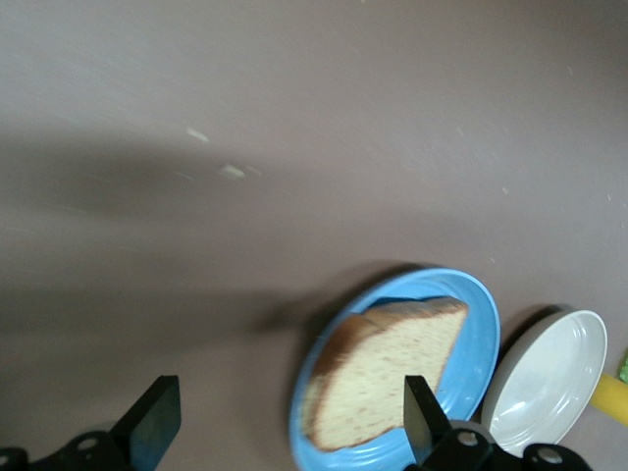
1. To get my fingers lined up with the bread slice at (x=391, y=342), which way and how far do I move sideways? Measure in cm. Roughly is fine.
Right 6 centimetres
2. In the approach direction, what's the distance between the fingertips and the blue plate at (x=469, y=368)? Measure in cm. Roughly is fine.
About 18 centimetres
3. Robot, how far forward along the approach axis is the bread slice from your fingertips? Measure in cm. Roughly is fine.
About 9 centimetres
4. gripper has to go left to reach the blue plate? Answer yes or no.
No
